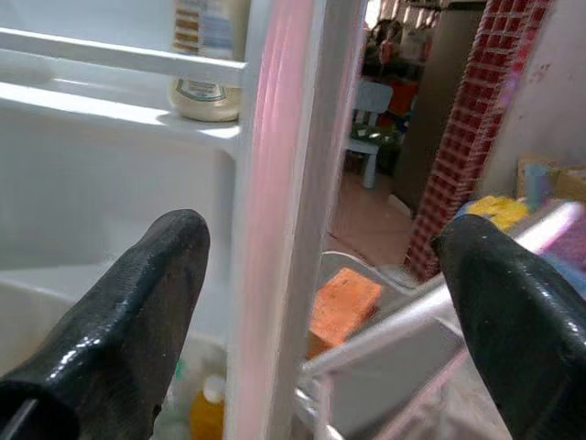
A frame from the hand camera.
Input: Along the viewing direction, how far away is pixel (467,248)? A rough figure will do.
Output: I'd say 9 centimeters.
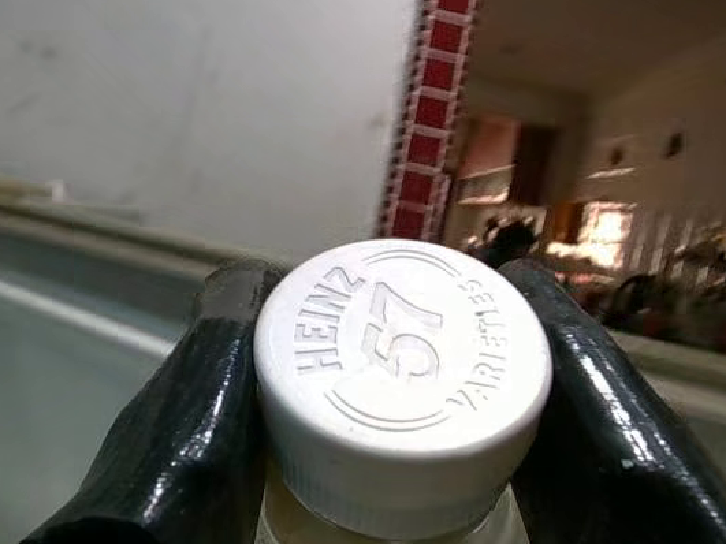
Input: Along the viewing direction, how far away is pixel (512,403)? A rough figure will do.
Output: I'd say 6 centimeters.
